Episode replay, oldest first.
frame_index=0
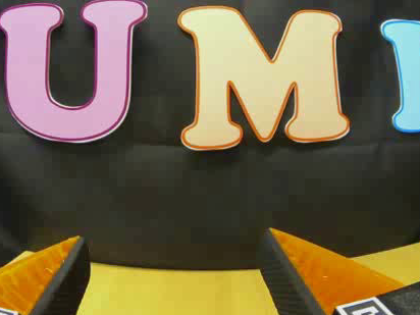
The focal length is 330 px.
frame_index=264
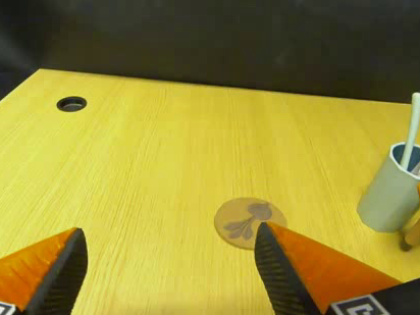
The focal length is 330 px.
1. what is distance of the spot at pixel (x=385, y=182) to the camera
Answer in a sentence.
That's 34.5 cm.
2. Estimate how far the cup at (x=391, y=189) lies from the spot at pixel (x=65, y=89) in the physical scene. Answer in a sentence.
They're about 57.6 cm apart.
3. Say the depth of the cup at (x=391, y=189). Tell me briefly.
33.6 cm.
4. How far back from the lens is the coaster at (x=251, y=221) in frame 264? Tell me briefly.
Close to 38.2 cm.
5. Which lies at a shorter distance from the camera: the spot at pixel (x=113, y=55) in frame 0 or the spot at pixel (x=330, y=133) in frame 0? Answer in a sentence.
The spot at pixel (x=113, y=55) in frame 0 is nearer.
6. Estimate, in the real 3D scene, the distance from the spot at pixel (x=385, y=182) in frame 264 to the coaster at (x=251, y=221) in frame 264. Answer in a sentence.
It comes to 16.7 cm.
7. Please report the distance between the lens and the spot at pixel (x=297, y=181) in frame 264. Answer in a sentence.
I'd say 45.3 cm.
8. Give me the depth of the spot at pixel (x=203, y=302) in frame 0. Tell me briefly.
Approximately 57.3 cm.
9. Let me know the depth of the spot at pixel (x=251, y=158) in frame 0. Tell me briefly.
Somewhere near 63.6 cm.
